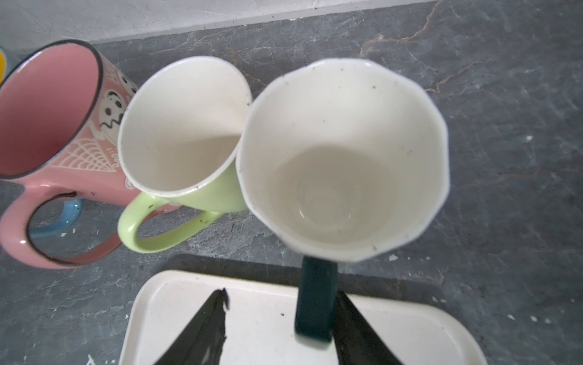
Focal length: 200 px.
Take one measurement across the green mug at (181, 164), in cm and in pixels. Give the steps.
True size ~ 11.9 cm
Opposite edges: (178, 242), (187, 58)
Size in the image = sqrt((187 - 178)**2 + (242 - 58)**2) = 184 px
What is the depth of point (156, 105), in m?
0.133
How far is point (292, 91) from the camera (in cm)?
9.7
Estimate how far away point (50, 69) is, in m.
0.137
